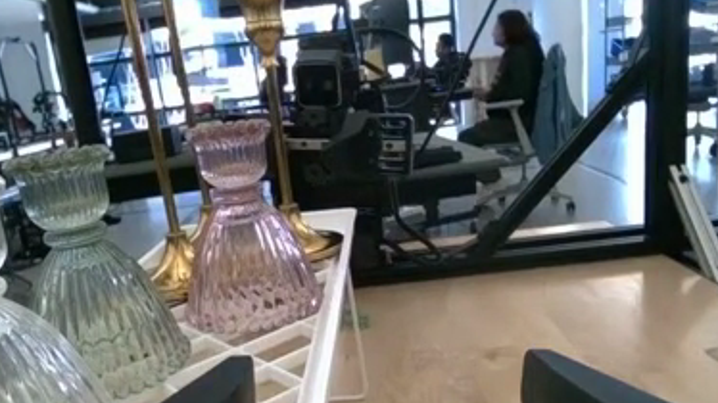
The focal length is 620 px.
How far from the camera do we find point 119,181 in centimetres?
108.8

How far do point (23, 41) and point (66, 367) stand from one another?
581.1 cm

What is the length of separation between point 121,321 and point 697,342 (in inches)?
18.97

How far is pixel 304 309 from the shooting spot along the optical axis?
29.9 cm

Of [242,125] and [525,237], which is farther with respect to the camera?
[525,237]

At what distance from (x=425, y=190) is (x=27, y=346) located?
983 mm

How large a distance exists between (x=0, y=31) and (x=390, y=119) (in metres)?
5.545

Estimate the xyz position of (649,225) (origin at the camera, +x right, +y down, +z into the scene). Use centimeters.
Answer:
(34.8, 3.0, 76.3)

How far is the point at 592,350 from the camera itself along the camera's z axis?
0.530 m

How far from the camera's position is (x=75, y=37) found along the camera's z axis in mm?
1094

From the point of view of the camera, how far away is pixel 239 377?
3.62 inches

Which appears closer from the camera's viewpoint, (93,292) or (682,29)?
(93,292)

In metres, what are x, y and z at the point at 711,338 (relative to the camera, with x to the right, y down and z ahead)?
(0.297, 0.116, 0.529)

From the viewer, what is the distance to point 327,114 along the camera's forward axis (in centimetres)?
58.2

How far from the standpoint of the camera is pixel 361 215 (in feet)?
2.472

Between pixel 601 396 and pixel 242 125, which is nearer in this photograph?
pixel 601 396

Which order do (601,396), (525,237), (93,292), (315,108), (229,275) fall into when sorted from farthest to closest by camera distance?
(525,237)
(315,108)
(229,275)
(93,292)
(601,396)

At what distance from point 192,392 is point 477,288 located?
648 mm

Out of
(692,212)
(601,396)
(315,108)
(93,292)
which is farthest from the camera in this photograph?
(692,212)

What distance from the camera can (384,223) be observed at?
78.2 centimetres

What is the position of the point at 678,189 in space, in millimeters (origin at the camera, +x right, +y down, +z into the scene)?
(362, -12, 727)

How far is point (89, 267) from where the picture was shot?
0.240m

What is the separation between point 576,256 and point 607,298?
127mm
